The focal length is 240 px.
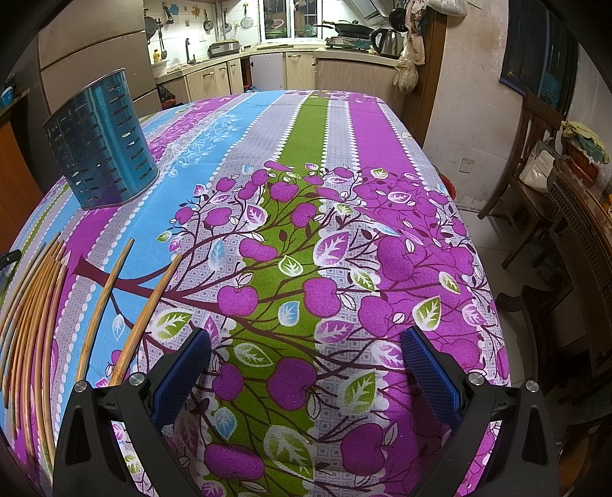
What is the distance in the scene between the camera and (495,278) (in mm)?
955

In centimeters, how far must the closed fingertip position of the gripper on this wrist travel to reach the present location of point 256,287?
3.5

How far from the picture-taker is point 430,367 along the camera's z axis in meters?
0.078

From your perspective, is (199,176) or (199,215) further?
(199,176)

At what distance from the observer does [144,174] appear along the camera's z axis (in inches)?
7.82

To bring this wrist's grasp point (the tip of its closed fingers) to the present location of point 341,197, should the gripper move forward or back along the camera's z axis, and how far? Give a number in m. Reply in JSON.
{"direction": "forward", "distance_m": 0.046}

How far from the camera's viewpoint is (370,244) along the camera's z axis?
0.463 feet

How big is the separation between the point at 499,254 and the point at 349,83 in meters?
1.312

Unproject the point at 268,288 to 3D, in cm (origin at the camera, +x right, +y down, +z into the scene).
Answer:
(-2.0, 1.5, 13.0)

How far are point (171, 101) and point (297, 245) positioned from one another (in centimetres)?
158.0

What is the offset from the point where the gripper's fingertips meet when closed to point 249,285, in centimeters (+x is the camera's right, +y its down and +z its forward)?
(-3.3, -2.2, 0.2)

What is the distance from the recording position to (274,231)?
156 millimetres

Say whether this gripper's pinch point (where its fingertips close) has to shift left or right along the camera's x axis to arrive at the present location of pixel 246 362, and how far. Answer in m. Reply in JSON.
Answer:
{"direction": "left", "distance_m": 0.029}

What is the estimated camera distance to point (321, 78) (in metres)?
1.012

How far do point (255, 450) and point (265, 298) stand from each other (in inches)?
3.15

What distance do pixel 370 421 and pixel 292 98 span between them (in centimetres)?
49.1

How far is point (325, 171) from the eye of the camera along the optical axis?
0.662 ft

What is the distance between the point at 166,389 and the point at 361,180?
0.655 feet

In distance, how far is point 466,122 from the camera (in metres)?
0.839

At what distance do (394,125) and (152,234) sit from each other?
1.118 ft

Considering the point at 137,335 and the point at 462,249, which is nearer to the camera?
the point at 137,335

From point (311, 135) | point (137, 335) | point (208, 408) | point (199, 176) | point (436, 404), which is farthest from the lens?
point (311, 135)

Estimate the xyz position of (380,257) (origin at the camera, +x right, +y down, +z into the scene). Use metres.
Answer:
(0.046, -0.002, 0.138)

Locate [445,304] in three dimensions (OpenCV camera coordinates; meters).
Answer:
(0.082, 0.026, 0.119)

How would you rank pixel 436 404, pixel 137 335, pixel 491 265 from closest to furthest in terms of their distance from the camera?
1. pixel 436 404
2. pixel 137 335
3. pixel 491 265

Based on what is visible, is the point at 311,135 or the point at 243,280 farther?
the point at 311,135

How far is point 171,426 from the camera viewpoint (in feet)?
0.264
